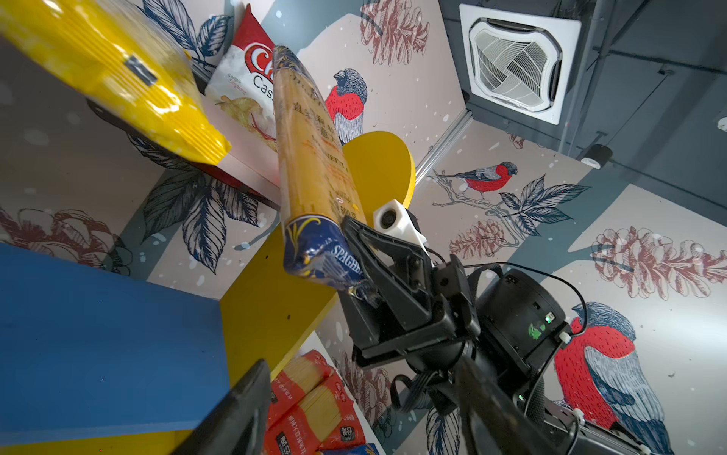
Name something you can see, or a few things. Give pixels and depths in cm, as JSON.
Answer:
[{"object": "blue-labelled spaghetti pack", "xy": [314, 165], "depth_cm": 16.9}]

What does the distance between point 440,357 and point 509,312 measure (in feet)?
0.257

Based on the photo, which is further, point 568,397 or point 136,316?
point 568,397

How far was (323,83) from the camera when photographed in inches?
23.43

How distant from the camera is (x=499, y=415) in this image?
0.218 ft

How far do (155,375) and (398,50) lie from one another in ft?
2.536

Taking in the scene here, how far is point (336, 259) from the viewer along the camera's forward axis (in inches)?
5.45

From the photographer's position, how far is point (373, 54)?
635 mm

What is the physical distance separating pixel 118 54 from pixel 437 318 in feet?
0.631

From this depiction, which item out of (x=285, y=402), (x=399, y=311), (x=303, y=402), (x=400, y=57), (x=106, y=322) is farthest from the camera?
(x=400, y=57)

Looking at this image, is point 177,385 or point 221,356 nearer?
point 177,385

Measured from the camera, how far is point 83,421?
229mm

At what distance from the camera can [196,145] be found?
0.117m

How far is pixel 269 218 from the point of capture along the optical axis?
70.9cm

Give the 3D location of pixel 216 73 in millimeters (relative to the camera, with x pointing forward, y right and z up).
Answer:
(401, -228, 217)

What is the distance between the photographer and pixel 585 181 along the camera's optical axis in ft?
2.337

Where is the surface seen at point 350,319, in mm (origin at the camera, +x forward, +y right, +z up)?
(181, -8, -64)

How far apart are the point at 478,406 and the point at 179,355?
395 mm
